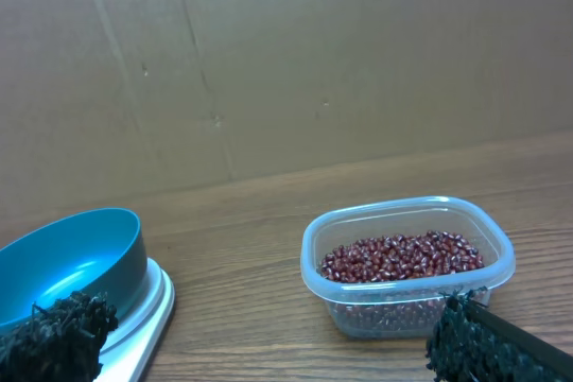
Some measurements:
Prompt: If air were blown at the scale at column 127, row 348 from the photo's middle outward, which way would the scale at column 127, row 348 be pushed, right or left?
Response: Left.

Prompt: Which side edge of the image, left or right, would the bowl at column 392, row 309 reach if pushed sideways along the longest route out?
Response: Left.

